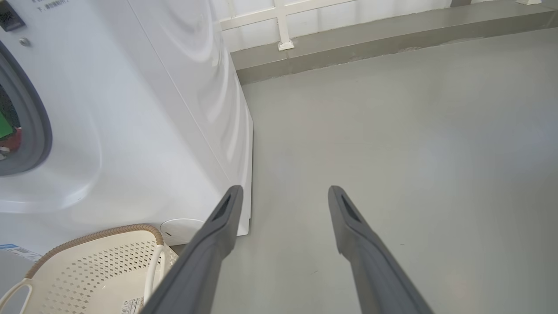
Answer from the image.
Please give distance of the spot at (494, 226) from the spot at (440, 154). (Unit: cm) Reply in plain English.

approx 18.6 centimetres

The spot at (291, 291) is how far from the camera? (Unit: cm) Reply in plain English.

Looks like 38.5 centimetres.

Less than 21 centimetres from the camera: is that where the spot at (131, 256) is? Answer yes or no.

no

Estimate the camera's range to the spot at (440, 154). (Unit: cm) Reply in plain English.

The depth is 50.9 centimetres.

